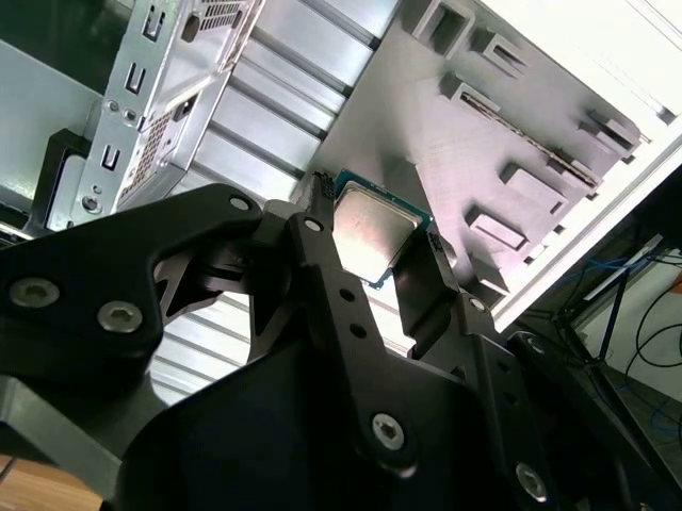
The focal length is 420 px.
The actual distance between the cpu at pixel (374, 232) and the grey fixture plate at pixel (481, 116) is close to 0.225 m.
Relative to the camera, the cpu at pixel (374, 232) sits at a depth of 0.154 m.
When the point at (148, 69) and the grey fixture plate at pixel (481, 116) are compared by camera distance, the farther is the grey fixture plate at pixel (481, 116).
